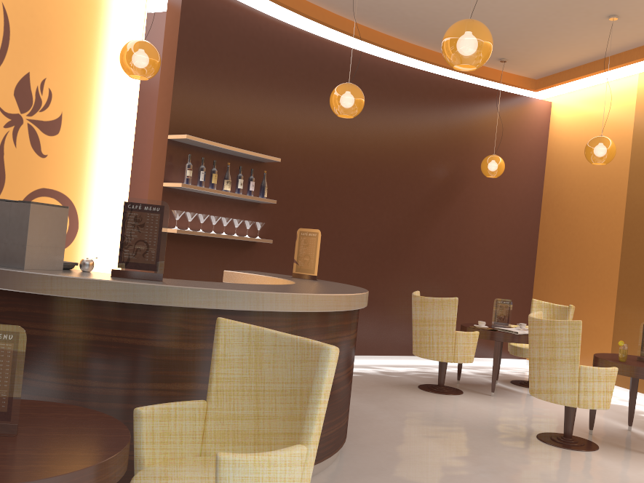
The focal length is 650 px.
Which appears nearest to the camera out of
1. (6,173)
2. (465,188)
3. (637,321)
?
(6,173)

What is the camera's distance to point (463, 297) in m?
8.72

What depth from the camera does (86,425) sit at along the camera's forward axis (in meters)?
2.16

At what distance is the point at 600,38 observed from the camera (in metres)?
7.14

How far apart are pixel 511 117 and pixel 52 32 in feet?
19.5

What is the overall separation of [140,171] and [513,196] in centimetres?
503

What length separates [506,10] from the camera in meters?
6.66

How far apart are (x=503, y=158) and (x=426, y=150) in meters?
1.28

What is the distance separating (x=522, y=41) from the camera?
24.5 feet

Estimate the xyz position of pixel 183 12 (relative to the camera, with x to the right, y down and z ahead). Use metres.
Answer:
(-1.30, -2.14, 6.10)

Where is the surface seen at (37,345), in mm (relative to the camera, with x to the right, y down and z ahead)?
(-1371, 500, 3123)

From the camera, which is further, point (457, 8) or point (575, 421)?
point (457, 8)

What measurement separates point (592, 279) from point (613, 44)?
2851mm

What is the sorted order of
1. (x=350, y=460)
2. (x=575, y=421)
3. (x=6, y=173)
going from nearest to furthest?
(x=350, y=460) < (x=6, y=173) < (x=575, y=421)

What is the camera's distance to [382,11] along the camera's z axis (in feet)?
23.1

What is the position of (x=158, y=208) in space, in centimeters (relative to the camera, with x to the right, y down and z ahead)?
(-84, -17, 334)

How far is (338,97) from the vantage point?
17.6 ft

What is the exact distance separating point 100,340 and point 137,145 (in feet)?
14.8

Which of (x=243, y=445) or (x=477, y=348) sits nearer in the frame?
(x=243, y=445)

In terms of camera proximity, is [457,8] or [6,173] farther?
[457,8]

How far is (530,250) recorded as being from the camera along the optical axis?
913 centimetres

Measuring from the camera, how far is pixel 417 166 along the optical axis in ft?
27.4

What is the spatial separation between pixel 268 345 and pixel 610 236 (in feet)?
21.4
